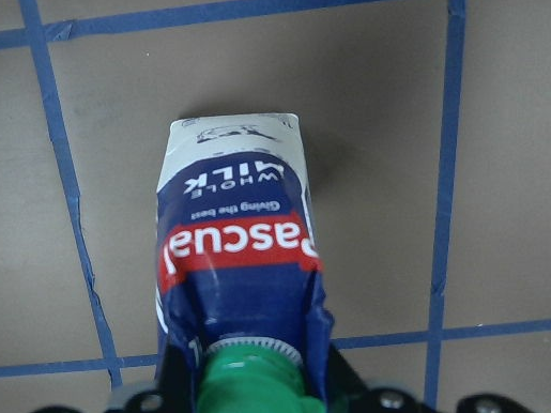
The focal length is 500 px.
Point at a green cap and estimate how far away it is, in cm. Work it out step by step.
Position in the image: (253, 386)
Endpoints: (199, 389), (304, 389)
Span in pixels = 304 - 199 = 105 px
Physical span: about 2.7 cm
Depth = focal length * physical span / span in pixels = 500 * 2.7 / 105 = 12.9 cm
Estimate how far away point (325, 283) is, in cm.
34.4
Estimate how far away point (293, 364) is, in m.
0.132
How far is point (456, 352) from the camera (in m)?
0.365
